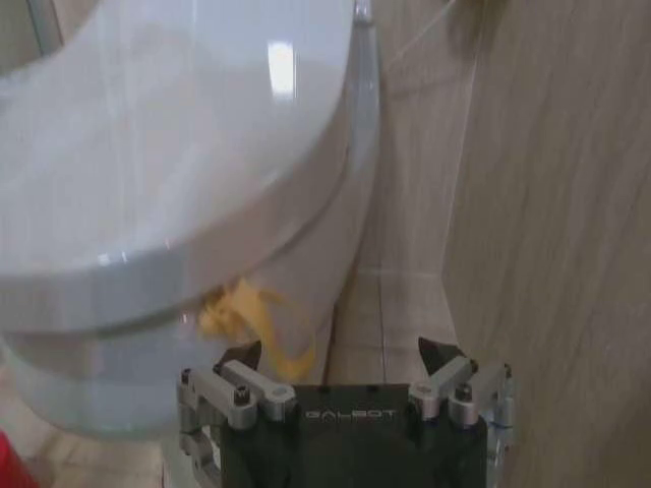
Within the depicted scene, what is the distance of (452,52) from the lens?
2.330 feet

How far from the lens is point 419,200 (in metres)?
0.828

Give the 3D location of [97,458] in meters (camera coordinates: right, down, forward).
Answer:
(-0.436, 0.296, 0.608)

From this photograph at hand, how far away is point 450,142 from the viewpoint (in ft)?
2.533

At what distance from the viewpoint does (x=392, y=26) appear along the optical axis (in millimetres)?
710

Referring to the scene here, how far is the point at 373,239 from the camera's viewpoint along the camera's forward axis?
897mm

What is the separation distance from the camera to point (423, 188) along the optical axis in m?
0.817

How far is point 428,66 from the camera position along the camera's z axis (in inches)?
28.59

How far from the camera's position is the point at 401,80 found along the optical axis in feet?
2.440

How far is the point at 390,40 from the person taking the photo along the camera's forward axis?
2.361 ft
